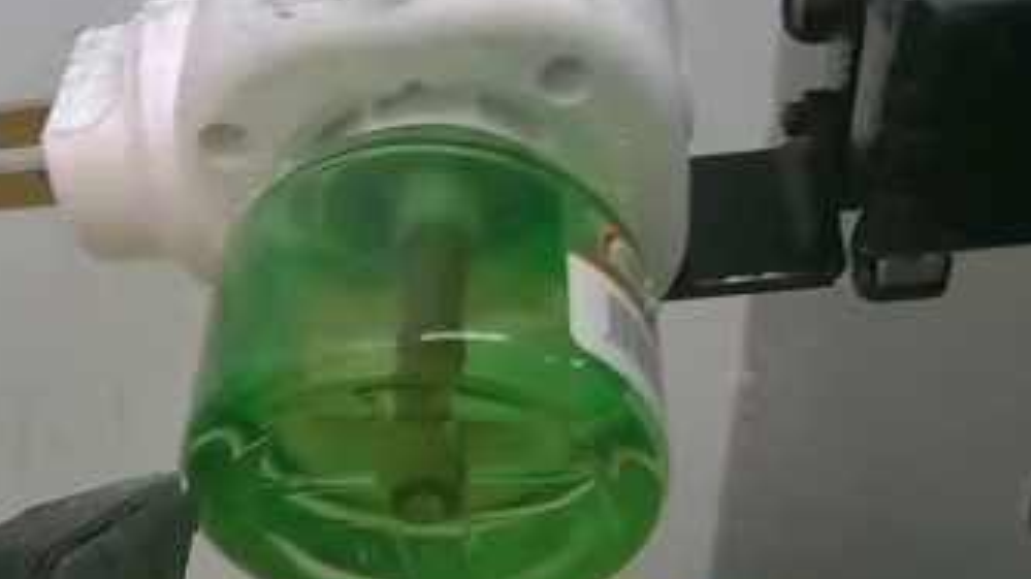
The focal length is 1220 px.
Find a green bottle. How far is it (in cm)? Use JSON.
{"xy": [428, 438], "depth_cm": 10.0}
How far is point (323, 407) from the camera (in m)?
0.098
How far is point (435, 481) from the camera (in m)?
0.104
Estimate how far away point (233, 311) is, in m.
0.103
